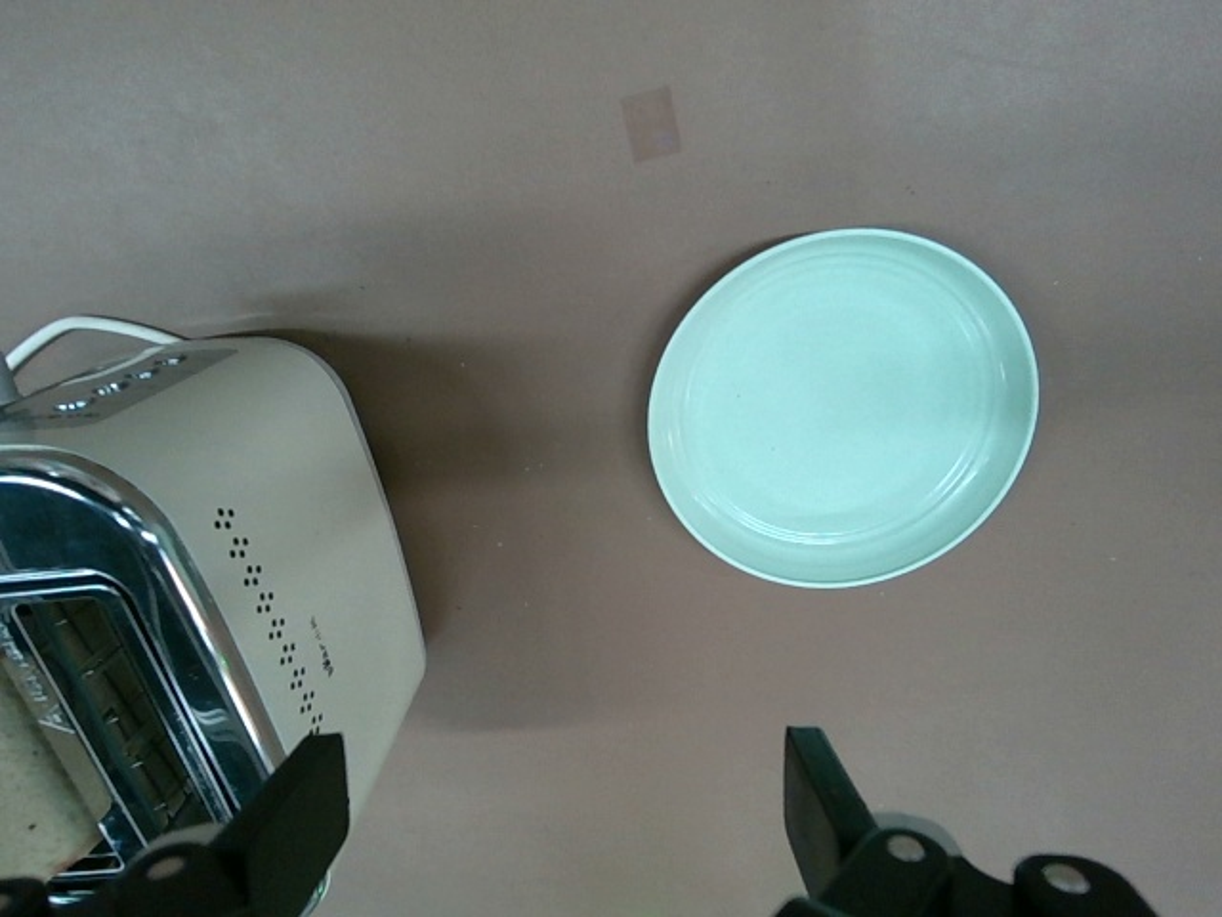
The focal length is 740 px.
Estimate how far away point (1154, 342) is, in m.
0.38
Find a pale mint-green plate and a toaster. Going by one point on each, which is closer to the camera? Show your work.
Pale mint-green plate: pixel (846, 396), depth ≈ 39.6 cm
Toaster: pixel (210, 606), depth ≈ 27.1 cm
Comparison: 27.1 < 39.6
Closer to the camera: toaster
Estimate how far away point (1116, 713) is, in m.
0.48
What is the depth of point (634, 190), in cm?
36.5
